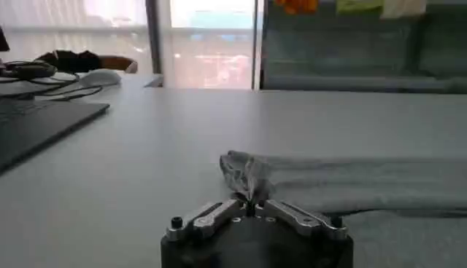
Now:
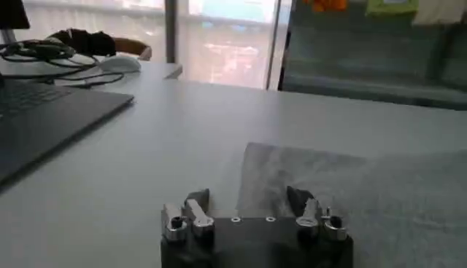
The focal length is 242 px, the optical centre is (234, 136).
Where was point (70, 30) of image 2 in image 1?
[56, 52]
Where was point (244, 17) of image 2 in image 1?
[225, 25]
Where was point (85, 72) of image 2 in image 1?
[67, 87]
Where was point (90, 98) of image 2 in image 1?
[67, 109]
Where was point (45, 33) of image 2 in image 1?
[34, 56]
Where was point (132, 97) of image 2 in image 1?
[107, 105]
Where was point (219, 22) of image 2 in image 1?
[201, 32]
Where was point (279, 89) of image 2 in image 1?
[261, 88]
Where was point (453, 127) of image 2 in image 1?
[413, 108]
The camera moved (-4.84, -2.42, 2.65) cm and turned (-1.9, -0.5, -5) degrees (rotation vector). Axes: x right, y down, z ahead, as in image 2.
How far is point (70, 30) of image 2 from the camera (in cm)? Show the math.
Match in image 1: (56, 52)
Lens distortion: small
Without the rotation = (56, 52) rotated by (1.9, 0.5, 5) degrees = (65, 28)
Disparity in x = 65 - 70 = -5 px, too small to triangulate
Estimated depth ~ 141.9 cm
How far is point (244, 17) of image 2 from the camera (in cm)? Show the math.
Match in image 1: (225, 25)
Lens distortion: small
Without the rotation = (225, 25) rotated by (1.9, 0.5, 5) degrees = (237, 15)
Disparity in x = 237 - 244 = -7 px, too small to triangulate
Estimated depth ~ 156.2 cm
